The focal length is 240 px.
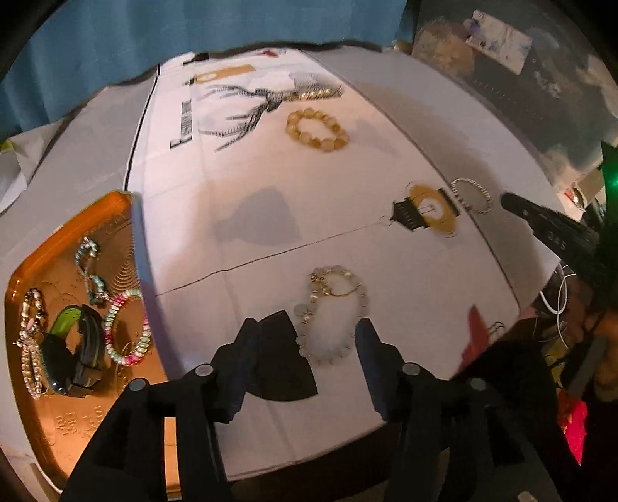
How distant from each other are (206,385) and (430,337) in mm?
145

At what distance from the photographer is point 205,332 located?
0.14 metres

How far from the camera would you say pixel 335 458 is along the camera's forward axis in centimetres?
11.0

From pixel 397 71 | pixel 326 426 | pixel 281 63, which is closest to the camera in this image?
pixel 326 426

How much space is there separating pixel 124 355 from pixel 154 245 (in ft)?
0.29

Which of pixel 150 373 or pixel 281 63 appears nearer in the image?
pixel 150 373

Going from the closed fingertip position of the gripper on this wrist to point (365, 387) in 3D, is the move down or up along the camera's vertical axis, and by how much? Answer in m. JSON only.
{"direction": "down", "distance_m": 0.043}

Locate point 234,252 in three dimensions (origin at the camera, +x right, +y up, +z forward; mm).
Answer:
(-51, 7, 162)

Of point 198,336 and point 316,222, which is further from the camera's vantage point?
point 316,222

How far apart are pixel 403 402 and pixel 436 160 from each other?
0.854 feet

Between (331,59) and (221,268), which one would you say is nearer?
(221,268)

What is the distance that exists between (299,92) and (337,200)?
0.21m

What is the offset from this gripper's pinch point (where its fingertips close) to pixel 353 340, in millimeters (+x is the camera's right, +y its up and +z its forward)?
(29, -14, 13)

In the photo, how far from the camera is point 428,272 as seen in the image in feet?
0.55

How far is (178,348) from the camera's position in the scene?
0.13 m

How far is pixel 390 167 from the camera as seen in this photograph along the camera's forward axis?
0.21 metres

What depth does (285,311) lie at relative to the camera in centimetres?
14.8

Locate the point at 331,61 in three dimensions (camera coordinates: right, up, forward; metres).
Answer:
(0.050, 0.406, 0.351)

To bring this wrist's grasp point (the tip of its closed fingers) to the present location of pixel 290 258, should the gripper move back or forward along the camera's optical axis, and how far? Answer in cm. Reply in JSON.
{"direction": "forward", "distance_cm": 3.3}

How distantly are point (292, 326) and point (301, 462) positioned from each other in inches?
3.56

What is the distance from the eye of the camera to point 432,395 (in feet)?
0.20

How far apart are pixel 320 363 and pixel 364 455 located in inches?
2.85

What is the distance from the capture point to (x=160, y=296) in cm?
14.4

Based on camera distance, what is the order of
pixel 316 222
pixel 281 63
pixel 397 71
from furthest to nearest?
pixel 397 71 → pixel 281 63 → pixel 316 222

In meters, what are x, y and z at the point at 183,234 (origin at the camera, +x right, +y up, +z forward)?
(-0.095, 0.022, 0.165)

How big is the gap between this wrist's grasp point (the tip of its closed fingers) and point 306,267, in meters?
0.04

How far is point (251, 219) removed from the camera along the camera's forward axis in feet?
0.57
